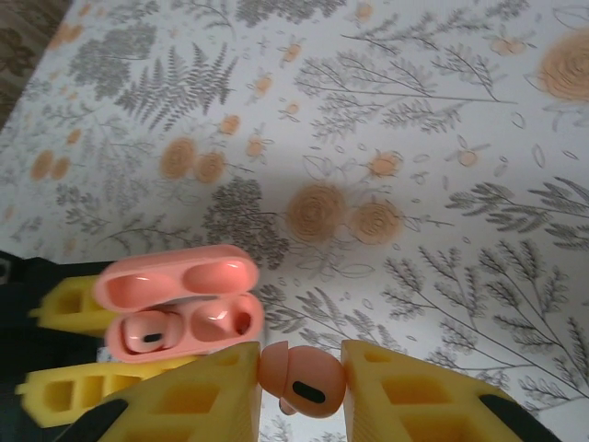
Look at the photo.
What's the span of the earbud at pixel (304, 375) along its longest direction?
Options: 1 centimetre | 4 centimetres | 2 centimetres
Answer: 2 centimetres
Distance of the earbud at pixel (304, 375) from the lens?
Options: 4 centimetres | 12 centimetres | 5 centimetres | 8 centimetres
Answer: 8 centimetres
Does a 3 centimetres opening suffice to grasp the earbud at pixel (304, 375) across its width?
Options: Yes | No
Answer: Yes
